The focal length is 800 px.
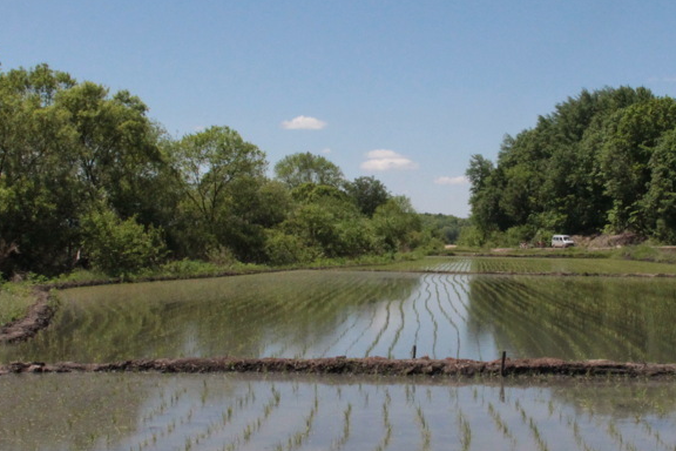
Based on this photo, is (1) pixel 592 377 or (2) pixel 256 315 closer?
(1) pixel 592 377

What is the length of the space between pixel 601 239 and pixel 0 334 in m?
60.0

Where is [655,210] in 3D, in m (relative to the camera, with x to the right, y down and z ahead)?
(25.07, -1.13, 60.96)

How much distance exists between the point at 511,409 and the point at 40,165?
33.7m

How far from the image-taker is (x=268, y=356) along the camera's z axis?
14859 mm

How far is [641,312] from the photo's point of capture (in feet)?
69.8

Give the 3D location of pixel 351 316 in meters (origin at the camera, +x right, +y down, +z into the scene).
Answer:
(0.41, 2.47, 21.99)

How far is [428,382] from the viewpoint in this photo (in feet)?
41.4

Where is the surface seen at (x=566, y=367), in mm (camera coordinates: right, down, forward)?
(3735, 2315, 12820)

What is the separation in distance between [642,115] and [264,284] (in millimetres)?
48120

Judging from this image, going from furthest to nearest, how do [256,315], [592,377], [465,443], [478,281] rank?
[478,281] → [256,315] → [592,377] → [465,443]

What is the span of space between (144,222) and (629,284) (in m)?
27.9

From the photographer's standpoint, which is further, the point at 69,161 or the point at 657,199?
the point at 657,199

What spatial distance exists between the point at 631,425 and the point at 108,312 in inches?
676

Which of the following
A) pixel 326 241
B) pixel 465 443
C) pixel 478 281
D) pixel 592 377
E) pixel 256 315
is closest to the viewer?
pixel 465 443

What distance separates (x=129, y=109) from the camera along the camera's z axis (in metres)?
47.0

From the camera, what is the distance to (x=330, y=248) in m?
58.5

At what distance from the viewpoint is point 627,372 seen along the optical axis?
1257cm

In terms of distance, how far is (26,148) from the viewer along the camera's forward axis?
128ft

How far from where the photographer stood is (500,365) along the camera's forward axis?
12.9 metres

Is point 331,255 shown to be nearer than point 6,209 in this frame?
No

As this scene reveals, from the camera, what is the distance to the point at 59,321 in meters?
21.7

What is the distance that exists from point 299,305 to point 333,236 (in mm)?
34050
